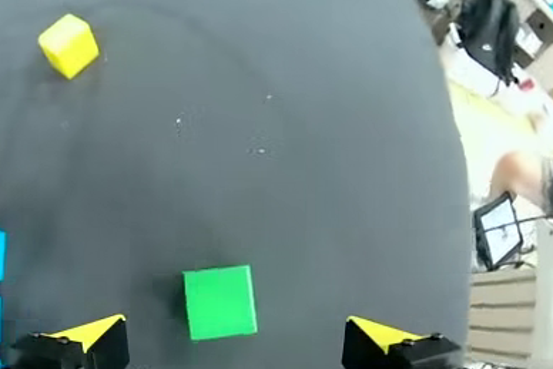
In reality, the loose green cube located at 221,301 is 30 mm wide.
Looking through the camera, the loose green cube located at 221,301 is about 126 mm away.
The loose green cube located at 221,301 and the table located at 335,120 sit about 140 mm from each other.
Measured from the camera, the table located at 335,120 is 188 mm away.
